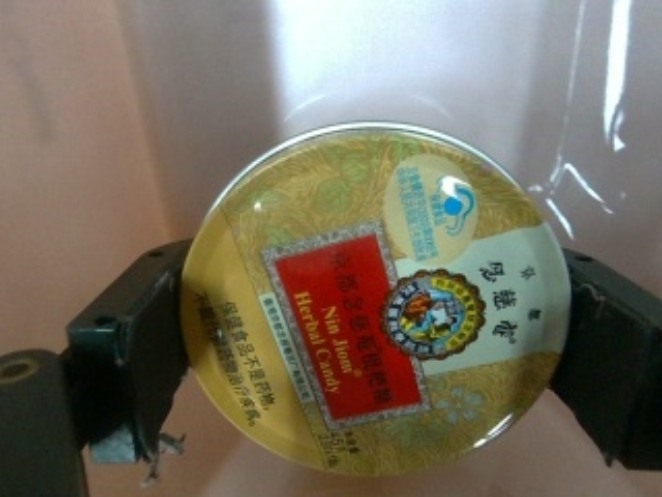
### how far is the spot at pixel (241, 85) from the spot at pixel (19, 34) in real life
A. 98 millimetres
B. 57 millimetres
B

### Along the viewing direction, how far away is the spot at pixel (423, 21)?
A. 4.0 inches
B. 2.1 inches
A

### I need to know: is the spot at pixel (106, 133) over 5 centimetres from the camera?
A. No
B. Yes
B

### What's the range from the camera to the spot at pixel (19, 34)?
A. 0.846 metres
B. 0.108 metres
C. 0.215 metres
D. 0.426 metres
B

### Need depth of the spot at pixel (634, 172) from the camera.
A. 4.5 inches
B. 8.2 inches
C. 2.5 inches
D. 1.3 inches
A

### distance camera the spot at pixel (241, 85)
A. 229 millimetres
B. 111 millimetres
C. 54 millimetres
B

